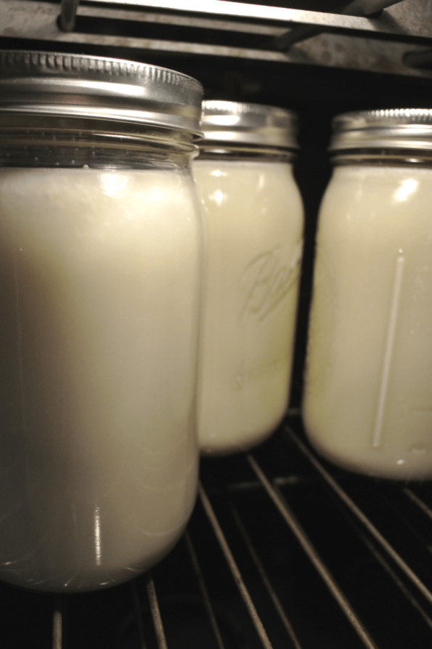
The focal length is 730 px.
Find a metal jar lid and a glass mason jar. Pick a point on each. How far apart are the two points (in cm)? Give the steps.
Metal jar lid: at (248, 124), depth ≈ 35.6 cm
Glass mason jar: at (247, 272), depth ≈ 37.7 cm
Gap in the image plane ≈ 7.0 cm
Depth gap = 37.7 - 35.6 = 2.1 cm
Straight-line distance = √(gap in the image plane² + depth gap²) = √(7.0² + 2.1²) = 7.3 cm
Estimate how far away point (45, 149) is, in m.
0.284
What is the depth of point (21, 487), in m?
0.305
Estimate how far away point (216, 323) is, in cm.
38.5
